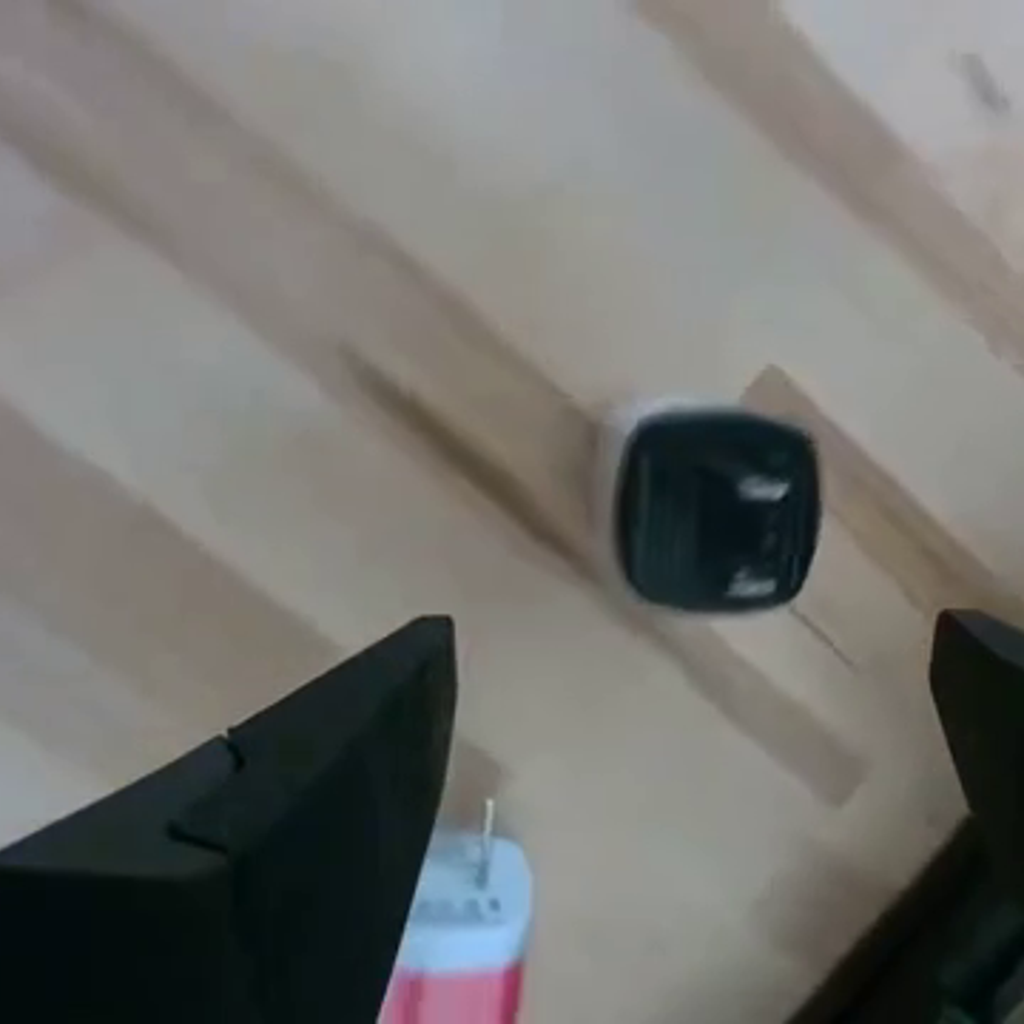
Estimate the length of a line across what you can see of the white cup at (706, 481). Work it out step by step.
Actual span: about 3.1 cm
Edge pixels: (706, 402), (706, 615)
Span in pixels = 615 - 402 = 213 px
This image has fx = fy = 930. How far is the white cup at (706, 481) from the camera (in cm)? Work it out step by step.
Depth = focal length * actual span / span in pixels = 930 * 3.1 / 213 = 13.5 cm
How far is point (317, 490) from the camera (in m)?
0.156
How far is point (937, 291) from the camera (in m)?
0.168
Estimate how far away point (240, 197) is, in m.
0.146
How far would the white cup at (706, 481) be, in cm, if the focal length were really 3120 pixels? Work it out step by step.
Depth = focal length * actual span / span in pixels = 3120 * 3.1 / 213 = 45.4 cm
